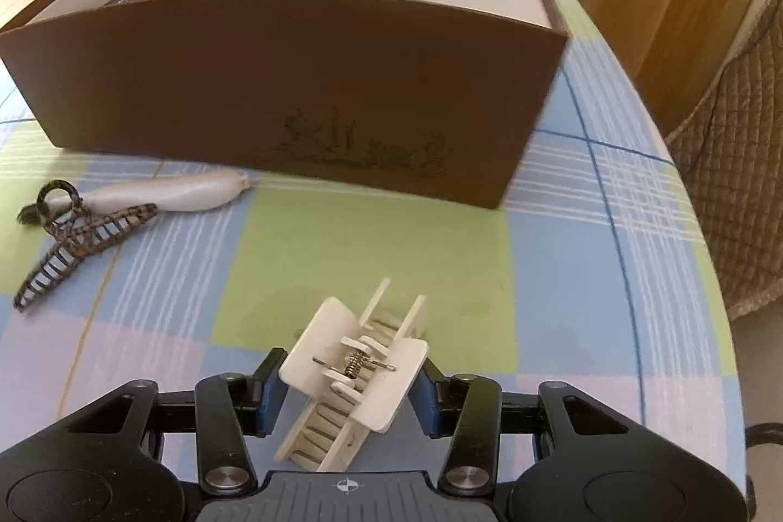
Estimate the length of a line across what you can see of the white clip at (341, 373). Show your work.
True span ≈ 3.6 cm
Opposite edges: (293, 348), (399, 403)
Span in pixels = √((399 - 293)² + (403 - 348)²) = 119 px
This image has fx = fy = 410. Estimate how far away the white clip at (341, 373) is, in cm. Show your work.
Distance from the camera = focal length × true span / span in pixels = 410 × 3.6 / 119 = 12.4 cm
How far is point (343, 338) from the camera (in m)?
0.130
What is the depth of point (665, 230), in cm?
21.5
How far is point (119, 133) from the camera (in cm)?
23.6
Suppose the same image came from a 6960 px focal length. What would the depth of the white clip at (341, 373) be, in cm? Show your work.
Distance from the camera = focal length × true span / span in pixels = 6960 × 3.6 / 119 = 210.6 cm
